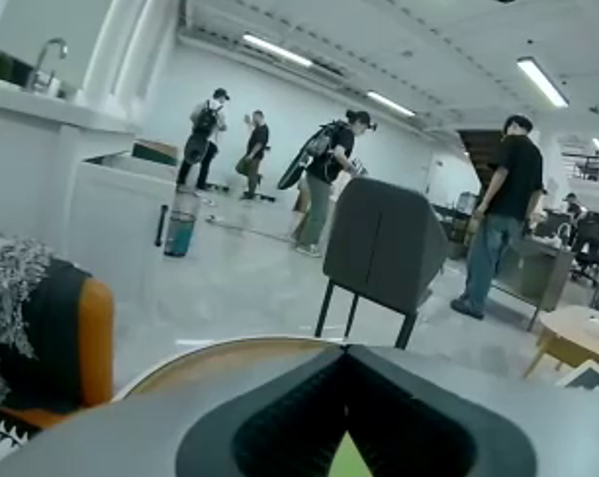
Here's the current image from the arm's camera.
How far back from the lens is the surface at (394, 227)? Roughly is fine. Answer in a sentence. The distance from the camera to the surface at (394, 227) is 93 cm.
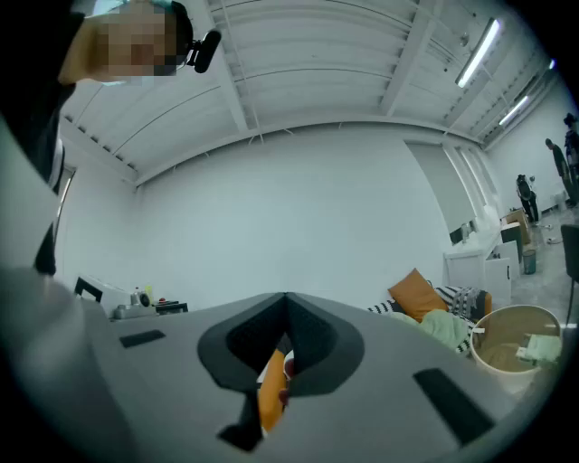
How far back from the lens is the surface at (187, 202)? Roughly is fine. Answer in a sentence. The distance from the camera to the surface at (187, 202) is 137 cm.
